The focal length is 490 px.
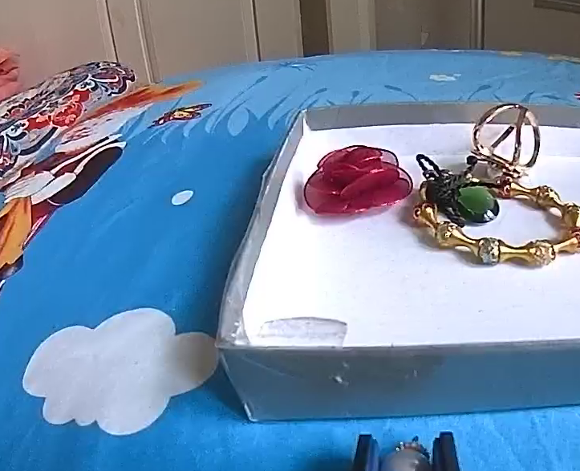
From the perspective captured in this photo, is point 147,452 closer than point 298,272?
Yes

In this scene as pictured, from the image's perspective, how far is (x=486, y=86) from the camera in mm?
362

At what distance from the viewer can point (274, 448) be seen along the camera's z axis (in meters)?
0.13

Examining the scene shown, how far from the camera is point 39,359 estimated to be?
0.609 feet

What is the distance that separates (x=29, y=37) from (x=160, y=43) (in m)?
0.38

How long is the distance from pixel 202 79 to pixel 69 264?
0.26 metres

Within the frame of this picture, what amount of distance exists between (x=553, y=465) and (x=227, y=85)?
38.6 cm

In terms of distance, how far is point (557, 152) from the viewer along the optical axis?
9.48 inches

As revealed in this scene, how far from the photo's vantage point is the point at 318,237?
209 millimetres

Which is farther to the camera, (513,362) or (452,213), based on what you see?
(452,213)

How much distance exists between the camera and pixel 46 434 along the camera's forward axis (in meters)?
0.15

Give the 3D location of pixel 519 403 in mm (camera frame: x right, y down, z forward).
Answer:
(64, 46, 123)

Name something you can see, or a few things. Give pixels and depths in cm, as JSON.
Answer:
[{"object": "green pendant", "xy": [477, 205], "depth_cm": 19.7}, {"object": "bed sheet", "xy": [569, 468], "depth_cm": 10.6}]

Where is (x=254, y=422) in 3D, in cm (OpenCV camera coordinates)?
(-1.2, 5.5, 14.1)

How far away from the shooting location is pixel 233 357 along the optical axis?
124 millimetres

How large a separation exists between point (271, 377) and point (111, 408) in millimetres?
69

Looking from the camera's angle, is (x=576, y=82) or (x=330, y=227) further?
(x=576, y=82)

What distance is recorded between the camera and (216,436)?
0.14 m
